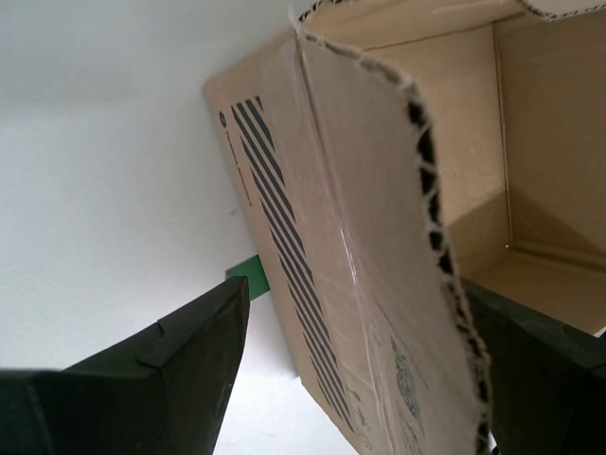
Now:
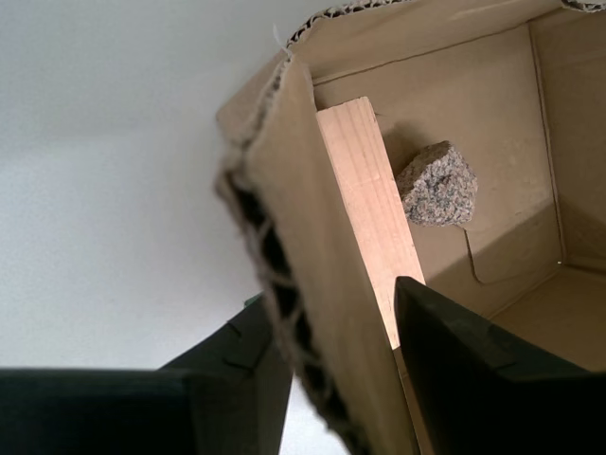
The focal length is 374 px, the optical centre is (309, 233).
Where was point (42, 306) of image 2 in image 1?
[21, 267]
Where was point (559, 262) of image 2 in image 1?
[506, 245]
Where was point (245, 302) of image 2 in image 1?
[227, 272]
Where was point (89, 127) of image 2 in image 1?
[75, 89]
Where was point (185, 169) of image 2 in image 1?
[170, 138]
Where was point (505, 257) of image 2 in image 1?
[460, 238]
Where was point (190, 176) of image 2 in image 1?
[175, 146]
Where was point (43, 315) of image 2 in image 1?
[22, 276]
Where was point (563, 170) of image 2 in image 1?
[515, 161]
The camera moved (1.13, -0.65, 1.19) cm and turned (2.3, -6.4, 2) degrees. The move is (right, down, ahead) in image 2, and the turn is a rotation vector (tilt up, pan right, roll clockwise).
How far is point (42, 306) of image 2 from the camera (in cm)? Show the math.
In image 1: (21, 267)
Lens distortion: small
Without the rotation = (21, 267) rotated by (-2.3, 6.4, -2) degrees = (83, 288)
Parallax in x = 83 - 42 = 41 px
Pixels from centre = 83 - 309 = -226 px
Depth = (focal length * move right - pixels from centre * move ahead) / parallax = (374 * 1.13 - (-226) * 1.19) / 41 = (422.62 - (-268.94)) / 41 = 691.56 / 41 = 16.9 cm
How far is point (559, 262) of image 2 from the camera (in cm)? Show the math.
In image 1: (506, 245)
Lens distortion: small
Without the rotation = (506, 245) rotated by (-2.3, 6.4, -2) degrees = (564, 253)
Parallax in y = 253 - 262 = -9 px, too small to triangulate
Depth ~ 30.8 cm
